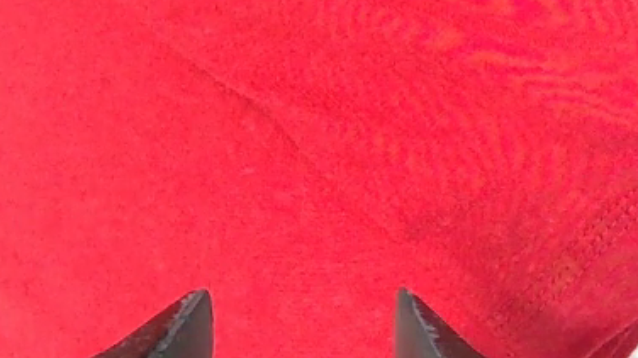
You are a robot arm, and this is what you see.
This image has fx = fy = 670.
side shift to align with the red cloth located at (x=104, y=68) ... 7.1cm to the left
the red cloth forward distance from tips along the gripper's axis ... 10.5cm
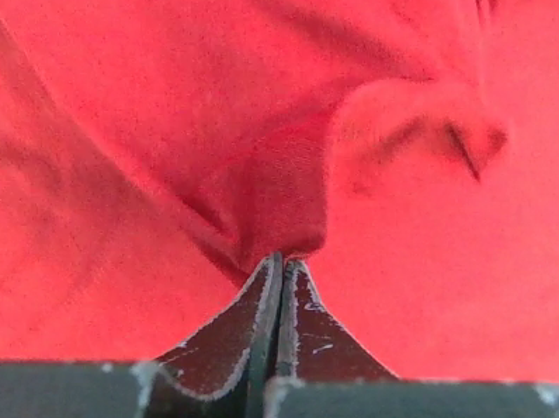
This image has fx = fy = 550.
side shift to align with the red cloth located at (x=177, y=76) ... 3.8cm to the left
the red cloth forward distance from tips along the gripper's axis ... 6.7cm
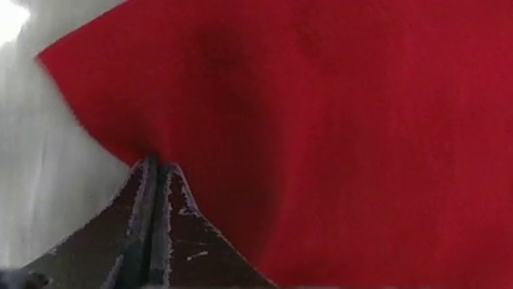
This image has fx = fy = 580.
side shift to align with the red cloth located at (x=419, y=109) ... 7.1cm to the right
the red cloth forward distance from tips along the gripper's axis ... 2.1cm
